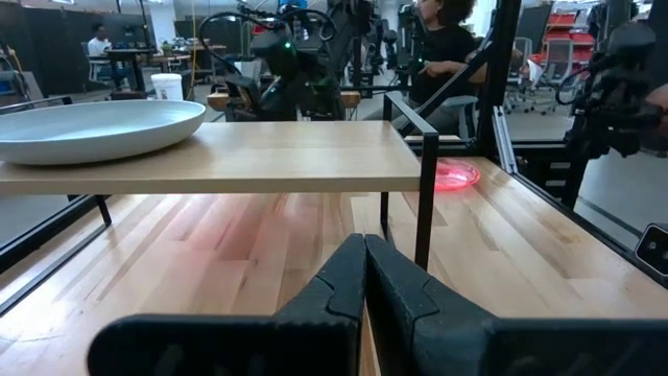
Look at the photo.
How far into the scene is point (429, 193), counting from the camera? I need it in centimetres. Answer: about 25.3 centimetres
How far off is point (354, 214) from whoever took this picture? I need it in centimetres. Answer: about 50.8 centimetres
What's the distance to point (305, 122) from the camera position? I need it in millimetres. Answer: about 414 millimetres
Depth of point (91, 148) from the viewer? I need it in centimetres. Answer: about 25.0 centimetres
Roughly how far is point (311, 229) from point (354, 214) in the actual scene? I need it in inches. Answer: about 2.9 inches
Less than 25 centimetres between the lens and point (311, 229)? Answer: nope
